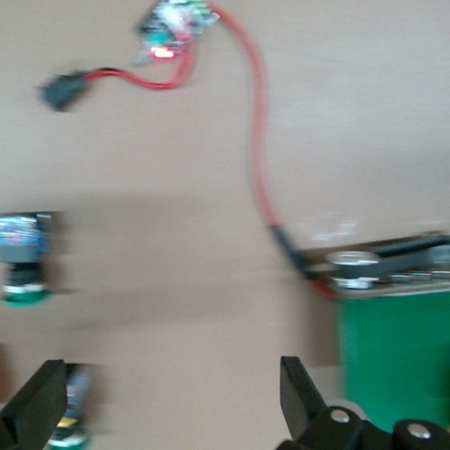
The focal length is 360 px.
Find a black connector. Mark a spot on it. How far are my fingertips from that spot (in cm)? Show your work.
Where the fingertips would meet: pixel (175, 366), depth ≈ 16.4 cm
Black connector: pixel (65, 88), depth ≈ 28.4 cm
Forward = object depth - fingertip depth = 28.4 - 16.4 = 12.0 cm
Right of the fingertips ≈ -9.4 cm
Down from the fingertips ≈ -17.3 cm
Total distance = sqrt(forward^2 + right^2 + down^2) = sqrt(12.0^2 + (-9.4)^2 + (-17.3)^2) = 23.1 cm
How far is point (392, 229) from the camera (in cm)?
31.4
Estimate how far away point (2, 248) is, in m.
0.298
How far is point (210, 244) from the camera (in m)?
0.320
